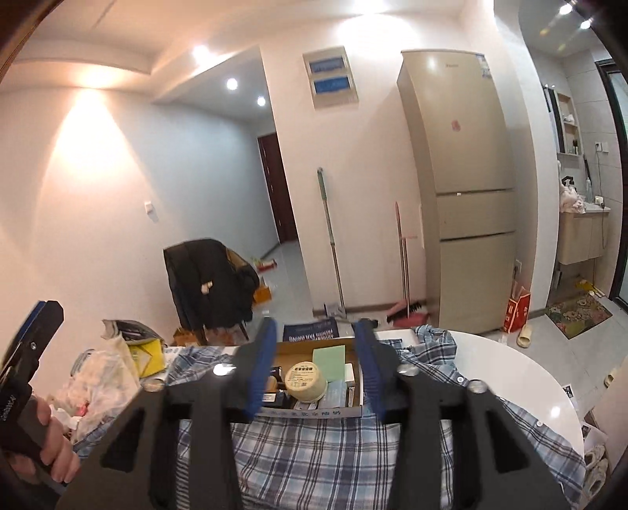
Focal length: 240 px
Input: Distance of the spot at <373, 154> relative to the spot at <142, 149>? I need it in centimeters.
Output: 201.6 centimeters.
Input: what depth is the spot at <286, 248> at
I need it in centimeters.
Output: 432.9 centimeters.
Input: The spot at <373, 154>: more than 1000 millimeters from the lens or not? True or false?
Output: True.
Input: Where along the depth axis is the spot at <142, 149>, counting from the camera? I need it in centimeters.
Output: 163.0 centimeters.
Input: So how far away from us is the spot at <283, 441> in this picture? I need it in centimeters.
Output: 32.3 centimeters.
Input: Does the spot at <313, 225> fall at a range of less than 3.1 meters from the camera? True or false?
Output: True.
